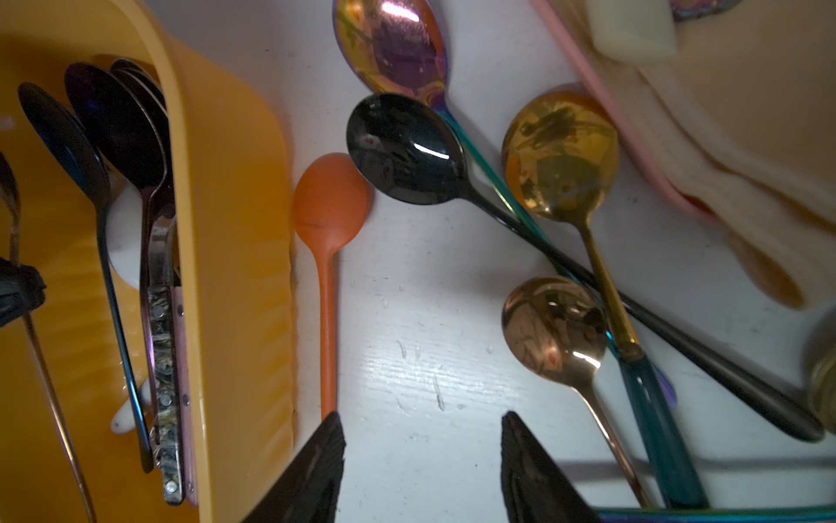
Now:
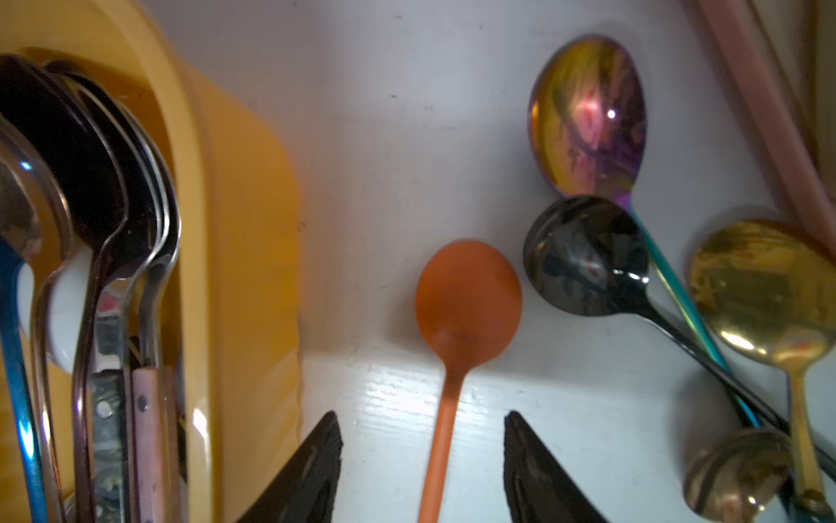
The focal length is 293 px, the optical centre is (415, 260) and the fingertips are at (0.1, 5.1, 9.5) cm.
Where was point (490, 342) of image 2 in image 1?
[343, 229]
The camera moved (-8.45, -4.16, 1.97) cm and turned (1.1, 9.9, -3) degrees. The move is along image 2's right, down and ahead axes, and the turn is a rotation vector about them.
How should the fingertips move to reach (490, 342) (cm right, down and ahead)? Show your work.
In image 1: (343, 229)
Lens distortion: small
With the camera's turn undone = (343, 229) rotated by (-1.1, -9.9, 3) degrees = (288, 228)
Shift in x = 288 - 490 = -202 px
Pixels from centre = 288 - 415 = -127 px
Depth = (focal length * move right - pixels from centre * move ahead) / shift = (293 * (-8.45) - (-127) * 1.97) / (-202) = (-2475.85 - (-250.19)) / (-202) = -2225.66 / (-202) = 11.0 cm
Right of the camera ≈ 2.8 cm
Down from the camera ≈ 2.9 cm
From the fingertips = (right, down, depth) - fingertips = (2.8, 2.9, 11.0) - (0.1, 5.1, 9.5) = (2.7, -2.2, 1.5) cm
Between the fingers? no
